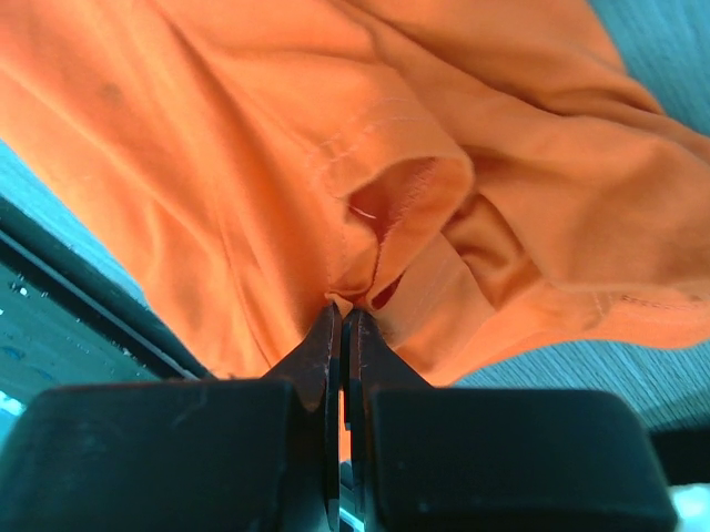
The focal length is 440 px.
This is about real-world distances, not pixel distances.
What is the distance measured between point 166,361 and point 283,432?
0.266 meters

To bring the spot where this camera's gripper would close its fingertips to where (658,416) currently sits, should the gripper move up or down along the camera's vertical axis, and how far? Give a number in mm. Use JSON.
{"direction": "down", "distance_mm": 62}

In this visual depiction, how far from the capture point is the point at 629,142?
0.446 ft

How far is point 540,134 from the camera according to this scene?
14.0cm

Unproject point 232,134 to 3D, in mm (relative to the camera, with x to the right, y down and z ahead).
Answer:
(-44, -46, 152)

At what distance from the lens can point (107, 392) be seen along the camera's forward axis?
0.034m

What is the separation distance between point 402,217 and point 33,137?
0.506 ft

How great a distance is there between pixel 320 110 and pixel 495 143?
0.059 metres

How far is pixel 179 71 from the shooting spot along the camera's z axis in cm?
14.9

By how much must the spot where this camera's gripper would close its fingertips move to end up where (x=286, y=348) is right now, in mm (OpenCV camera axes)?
(-30, 21, 53)

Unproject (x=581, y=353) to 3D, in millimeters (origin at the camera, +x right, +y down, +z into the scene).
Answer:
(110, 43, 212)

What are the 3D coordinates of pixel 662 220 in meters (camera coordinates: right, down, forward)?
(0.104, -0.016, 0.146)

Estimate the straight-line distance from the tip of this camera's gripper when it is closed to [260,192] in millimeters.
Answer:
55

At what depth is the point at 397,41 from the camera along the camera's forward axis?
137 mm

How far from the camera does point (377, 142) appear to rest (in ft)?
0.415

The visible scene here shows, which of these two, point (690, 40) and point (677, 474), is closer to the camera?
point (690, 40)

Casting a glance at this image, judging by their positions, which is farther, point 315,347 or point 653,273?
point 653,273

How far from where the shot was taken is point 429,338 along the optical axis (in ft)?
0.570

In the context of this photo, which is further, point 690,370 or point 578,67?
point 690,370

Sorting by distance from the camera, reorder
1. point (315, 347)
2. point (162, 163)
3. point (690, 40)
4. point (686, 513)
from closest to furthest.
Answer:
point (315, 347) → point (690, 40) → point (162, 163) → point (686, 513)

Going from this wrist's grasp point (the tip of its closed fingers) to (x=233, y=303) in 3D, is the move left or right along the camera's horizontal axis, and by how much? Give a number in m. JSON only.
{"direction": "left", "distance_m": 0.055}

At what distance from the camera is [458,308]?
0.570 ft

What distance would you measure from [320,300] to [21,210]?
175 millimetres

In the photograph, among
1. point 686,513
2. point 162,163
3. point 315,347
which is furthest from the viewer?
point 686,513

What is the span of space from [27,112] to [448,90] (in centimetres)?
16.3

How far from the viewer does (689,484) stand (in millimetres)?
203

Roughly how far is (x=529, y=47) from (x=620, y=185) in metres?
0.055
